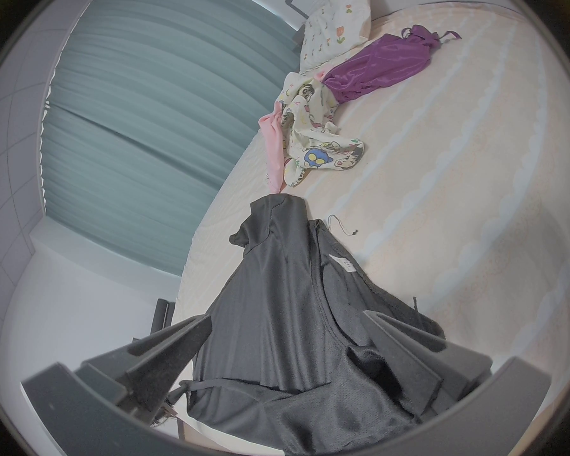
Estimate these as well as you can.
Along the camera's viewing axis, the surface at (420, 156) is 14.4 centimetres out.
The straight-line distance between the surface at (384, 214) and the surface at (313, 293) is 12.0 centimetres.
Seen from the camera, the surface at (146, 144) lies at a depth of 114.2 centimetres.
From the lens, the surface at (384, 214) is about 16.0 centimetres away.
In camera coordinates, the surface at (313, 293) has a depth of 18.6 centimetres.
